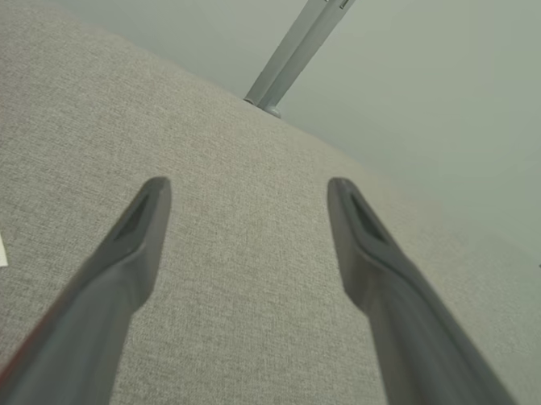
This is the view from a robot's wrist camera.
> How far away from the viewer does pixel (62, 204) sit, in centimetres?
approximately 19.9 centimetres
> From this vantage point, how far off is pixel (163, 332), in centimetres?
approximately 19.1 centimetres
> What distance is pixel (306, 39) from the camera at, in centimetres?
approximately 62.5 centimetres
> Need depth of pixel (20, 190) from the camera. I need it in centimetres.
approximately 18.9 centimetres
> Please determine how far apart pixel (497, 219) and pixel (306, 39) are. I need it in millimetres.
approximately 690 millimetres
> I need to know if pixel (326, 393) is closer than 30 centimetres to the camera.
yes
